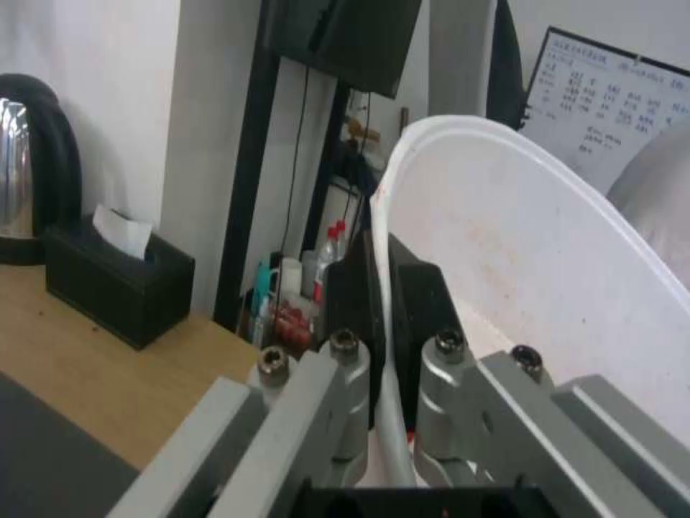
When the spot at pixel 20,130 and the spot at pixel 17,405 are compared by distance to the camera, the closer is the spot at pixel 17,405.
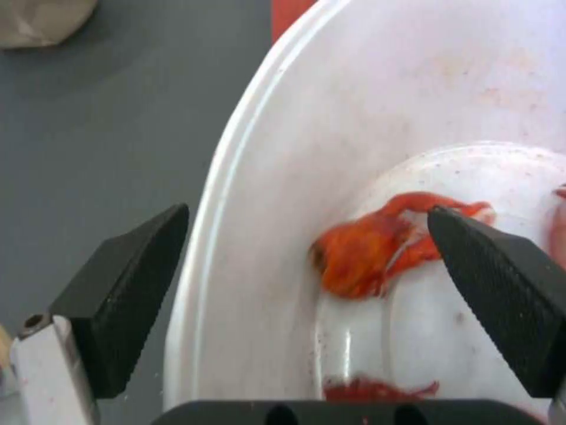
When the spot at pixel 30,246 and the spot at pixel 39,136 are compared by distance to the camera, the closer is the spot at pixel 30,246.
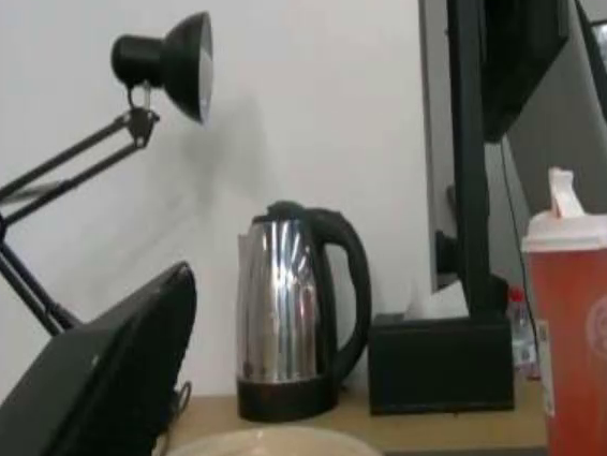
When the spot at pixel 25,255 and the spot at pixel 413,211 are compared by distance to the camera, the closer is the spot at pixel 413,211.
